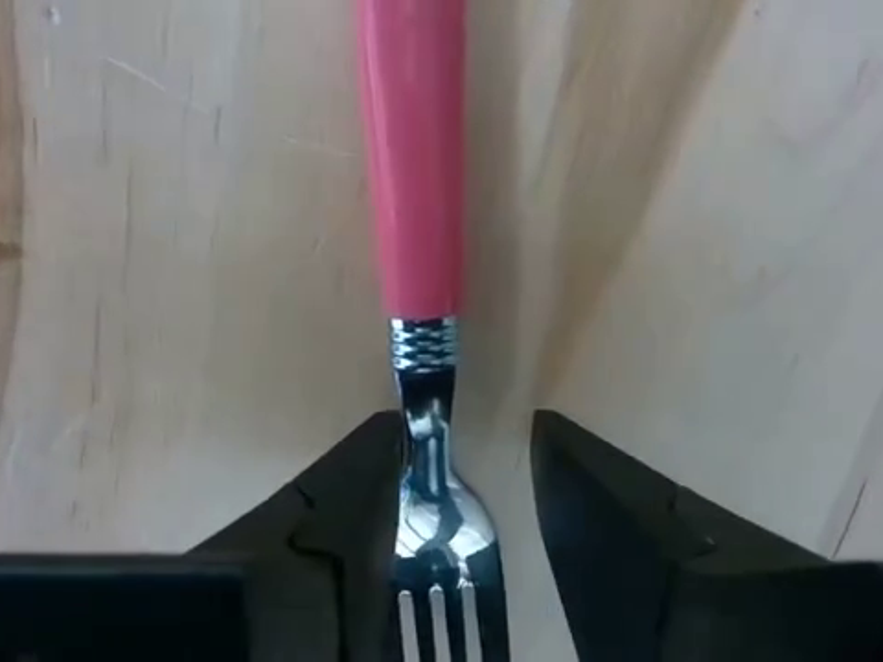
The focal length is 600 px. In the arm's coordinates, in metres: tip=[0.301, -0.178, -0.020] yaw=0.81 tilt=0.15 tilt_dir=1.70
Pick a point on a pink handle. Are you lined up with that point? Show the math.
Pink handle: pixel (412, 148)
Going straight down, the gripper lands at: (475, 439)
Error right in the picture ≈ -0.012 m
Error up in the picture ≈ 0.051 m
Picture right, in the arm's axes = (cos(yaw), sin(yaw)) = (cos(0.81), sin(0.81)) = (0.689, 0.724)
Picture up, in the arm's axes = (-sin(yaw), cos(yaw)) = (-0.724, 0.689)
Move = error right × picture right + error up × picture up = -0.012 × (0.689, 0.724) + 0.051 × (-0.724, 0.689) = (-0.045, 0.026) m
New position = tip + move = (0.301, -0.178) + (-0.045, 0.026) = (0.256, -0.152) m
Length of the move = √((-0.045)² + 0.026²) = 0.052 m
Lined up (within 0.02 m)? 0.052 ≥ 0.02, so no
